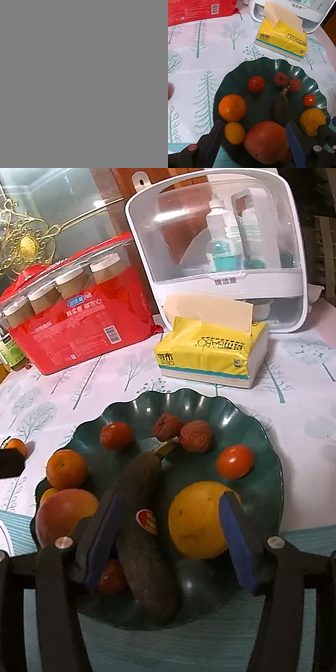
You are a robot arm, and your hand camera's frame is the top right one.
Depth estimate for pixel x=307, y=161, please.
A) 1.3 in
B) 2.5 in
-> B
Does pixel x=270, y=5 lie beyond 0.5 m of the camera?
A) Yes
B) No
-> B
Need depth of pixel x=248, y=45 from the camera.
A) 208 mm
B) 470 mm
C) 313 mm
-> C
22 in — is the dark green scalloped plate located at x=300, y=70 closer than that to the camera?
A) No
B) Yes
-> B
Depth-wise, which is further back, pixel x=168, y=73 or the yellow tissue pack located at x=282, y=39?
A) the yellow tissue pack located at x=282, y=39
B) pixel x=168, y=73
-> A
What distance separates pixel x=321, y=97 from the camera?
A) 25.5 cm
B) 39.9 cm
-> A
